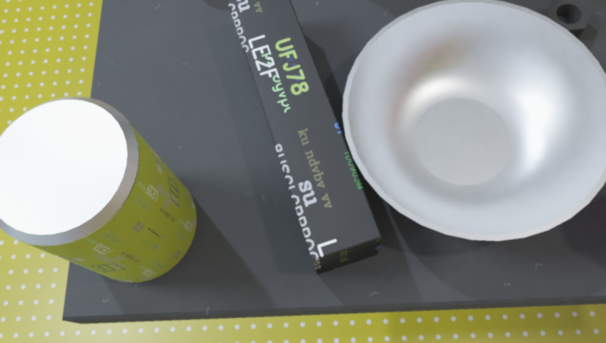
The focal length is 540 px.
the can seen at (x=93, y=191) depth value: 23.8 centimetres
the box seen at (x=306, y=136) depth value: 31.1 centimetres
the nut seen at (x=570, y=12) depth value: 37.2 centimetres
